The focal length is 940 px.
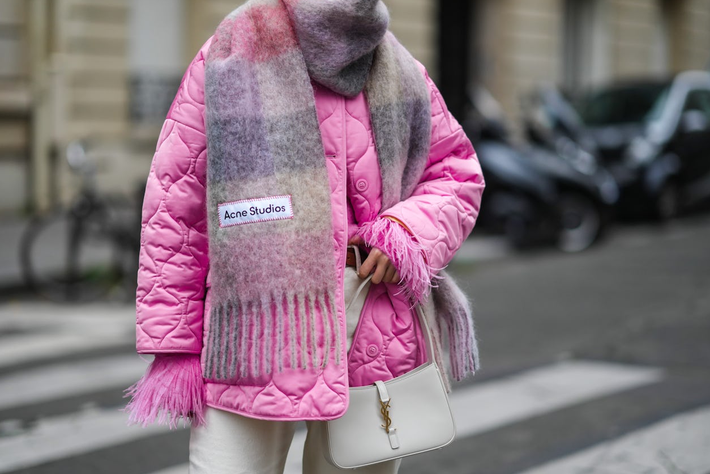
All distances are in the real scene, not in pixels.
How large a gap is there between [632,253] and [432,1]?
27.2 feet

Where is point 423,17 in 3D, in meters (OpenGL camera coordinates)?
(1.15, 3.71, -15.83)

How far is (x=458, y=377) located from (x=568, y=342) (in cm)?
396

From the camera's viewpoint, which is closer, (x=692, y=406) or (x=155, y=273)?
(x=155, y=273)

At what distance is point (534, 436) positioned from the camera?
4269 millimetres

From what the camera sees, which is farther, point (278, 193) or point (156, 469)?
point (156, 469)

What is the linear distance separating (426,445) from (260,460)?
1.21 feet

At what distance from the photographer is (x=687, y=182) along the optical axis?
11990 mm

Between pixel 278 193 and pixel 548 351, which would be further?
pixel 548 351

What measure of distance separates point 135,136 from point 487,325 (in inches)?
268

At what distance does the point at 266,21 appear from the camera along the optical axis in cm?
205

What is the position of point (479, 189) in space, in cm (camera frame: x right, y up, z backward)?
(30, 11, -227)

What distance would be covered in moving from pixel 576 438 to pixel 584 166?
21.0 feet

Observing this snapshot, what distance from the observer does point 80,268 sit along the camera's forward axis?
774cm

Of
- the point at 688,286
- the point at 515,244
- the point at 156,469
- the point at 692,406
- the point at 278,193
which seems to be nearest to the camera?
the point at 278,193

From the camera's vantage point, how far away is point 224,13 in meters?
12.9

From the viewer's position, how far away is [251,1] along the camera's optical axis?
2.11 meters

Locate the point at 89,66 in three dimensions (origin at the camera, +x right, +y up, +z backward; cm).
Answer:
(-326, 210, -1150)

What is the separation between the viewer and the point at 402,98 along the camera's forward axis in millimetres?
2136

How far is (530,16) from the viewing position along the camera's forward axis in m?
18.2

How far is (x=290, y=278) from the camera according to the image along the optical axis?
1.98 metres

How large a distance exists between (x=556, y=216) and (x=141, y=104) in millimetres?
5703

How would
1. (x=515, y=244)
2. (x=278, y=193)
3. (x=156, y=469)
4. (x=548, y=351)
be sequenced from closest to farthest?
(x=278, y=193)
(x=156, y=469)
(x=548, y=351)
(x=515, y=244)
